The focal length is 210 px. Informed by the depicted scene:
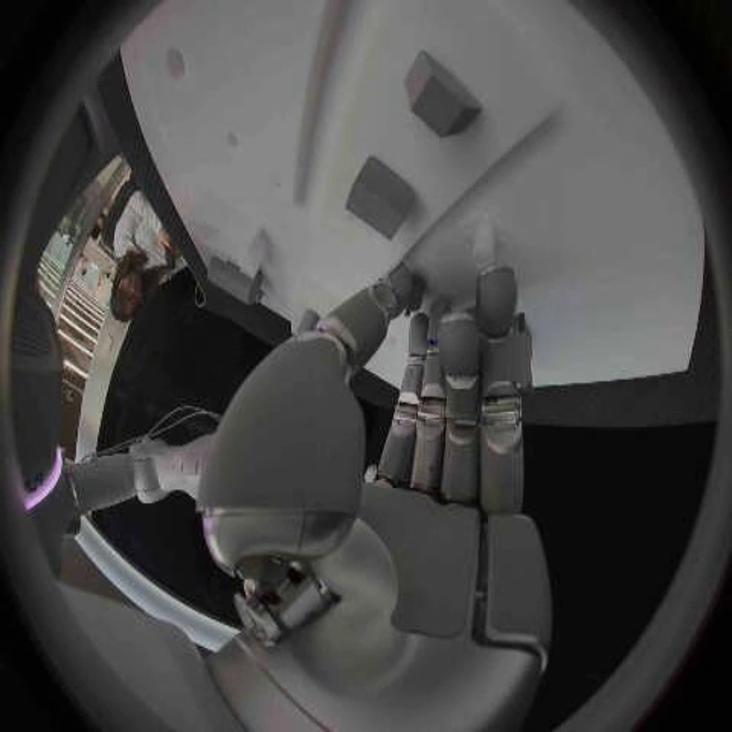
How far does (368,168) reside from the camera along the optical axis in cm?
6.1

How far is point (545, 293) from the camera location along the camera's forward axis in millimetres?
82

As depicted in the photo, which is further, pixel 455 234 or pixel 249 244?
pixel 249 244

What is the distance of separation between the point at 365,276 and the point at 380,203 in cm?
7.4

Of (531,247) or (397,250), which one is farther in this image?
(397,250)

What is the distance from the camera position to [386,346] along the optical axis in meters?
0.229

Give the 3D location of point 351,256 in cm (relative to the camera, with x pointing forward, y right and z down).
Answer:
(12.6, -1.1, -5.6)

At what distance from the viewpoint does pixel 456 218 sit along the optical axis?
7.8cm

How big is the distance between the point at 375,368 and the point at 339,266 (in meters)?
0.189

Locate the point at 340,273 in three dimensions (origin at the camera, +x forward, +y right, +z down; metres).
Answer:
(0.146, -0.021, -0.054)

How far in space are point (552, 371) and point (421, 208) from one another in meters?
0.146

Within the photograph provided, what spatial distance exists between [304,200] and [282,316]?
21.8cm

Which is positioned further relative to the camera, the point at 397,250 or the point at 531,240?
the point at 397,250

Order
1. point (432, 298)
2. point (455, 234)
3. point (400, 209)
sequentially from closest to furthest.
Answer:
point (400, 209), point (455, 234), point (432, 298)

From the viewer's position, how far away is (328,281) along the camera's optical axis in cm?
16.1

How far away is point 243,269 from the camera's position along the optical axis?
17.5 centimetres

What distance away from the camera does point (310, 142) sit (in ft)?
0.226

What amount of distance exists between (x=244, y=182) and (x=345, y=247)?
7.3 cm

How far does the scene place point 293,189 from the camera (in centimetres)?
8.8

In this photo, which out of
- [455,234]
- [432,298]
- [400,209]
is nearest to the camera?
[400,209]

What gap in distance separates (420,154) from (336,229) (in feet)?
0.214

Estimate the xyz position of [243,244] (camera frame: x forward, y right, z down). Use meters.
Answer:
(0.147, -0.109, -0.084)

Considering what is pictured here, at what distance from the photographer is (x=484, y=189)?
0.062 m
